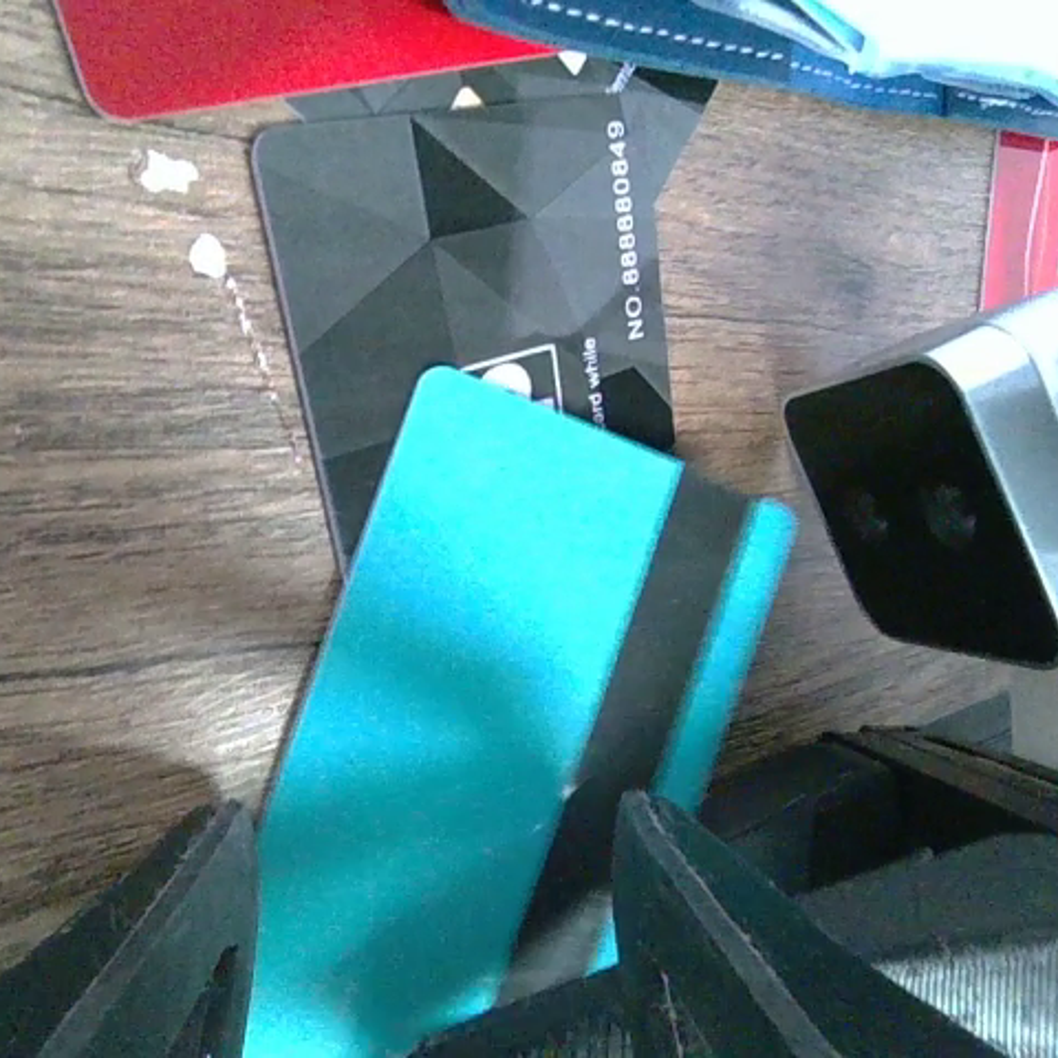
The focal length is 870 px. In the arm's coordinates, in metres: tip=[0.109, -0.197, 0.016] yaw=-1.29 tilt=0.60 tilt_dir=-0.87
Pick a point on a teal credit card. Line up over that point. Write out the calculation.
Teal credit card: at (536, 655)
Going straight down, the gripper lands at: (400, 820)
Error right in the picture ≈ 0.018 m
Error up in the picture ≈ 0.018 m
Picture right, in the arm's axes = (cos(yaw), sin(yaw)) = (cos(-1.29), sin(-1.29)) = (0.277, -0.961)
Picture up, in the arm's axes = (-sin(yaw), cos(yaw)) = (0.961, 0.277)
Move = error right * picture right + error up * picture up = 0.018 * (0.277, -0.961) + 0.018 * (0.961, 0.277) = (0.022, -0.012) m
Target = tip + move = (0.109, -0.197) + (0.022, -0.012) = (0.131, -0.209) m
Distance to move = sqrt(0.022^2 + (-0.012)^2) = 0.025 m
Lined up to begin with (within 0.02 m)? 0.025 >= 0.02, so no
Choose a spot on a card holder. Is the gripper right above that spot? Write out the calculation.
Card holder: at (668, 34)
Going straight down, the gripper lands at: (400, 820)
Error right in the picture ≈ 0.039 m
Error up in the picture ≈ 0.091 m
Picture right, in the arm's axes = (cos(yaw), sin(yaw)) = (cos(-1.29), sin(-1.29)) = (0.277, -0.961)
Picture up, in the arm's axes = (-sin(yaw), cos(yaw)) = (0.961, 0.277)
Move = error right * picture right + error up * picture up = 0.039 * (0.277, -0.961) + 0.091 * (0.961, 0.277) = (0.098, -0.012) m
Target = tip + move = (0.109, -0.197) + (0.098, -0.012) = (0.207, -0.209) m
Distance to move = sqrt(0.098^2 + (-0.012)^2) = 0.099 m
Lined up (within 0.02 m)? 0.099 >= 0.02, so no
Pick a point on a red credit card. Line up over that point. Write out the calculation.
Red credit card: at (148, 56)
Going straight down, the gripper lands at: (400, 820)
Error right in the picture ≈ -0.023 m
Error up in the picture ≈ 0.080 m
Picture right, in the arm's axes = (cos(yaw), sin(yaw)) = (cos(-1.29), sin(-1.29)) = (0.277, -0.961)
Picture up, in the arm's axes = (-sin(yaw), cos(yaw)) = (0.961, 0.277)
Move = error right * picture right + error up * picture up = -0.023 * (0.277, -0.961) + 0.080 * (0.961, 0.277) = (0.071, 0.044) m
Target = tip + move = (0.109, -0.197) + (0.071, 0.044) = (0.180, -0.153) m
Distance to move = sqrt(0.071^2 + 0.044^2) = 0.084 m
Lined up to begin with (within 0.02 m)? 0.084 >= 0.02, so no
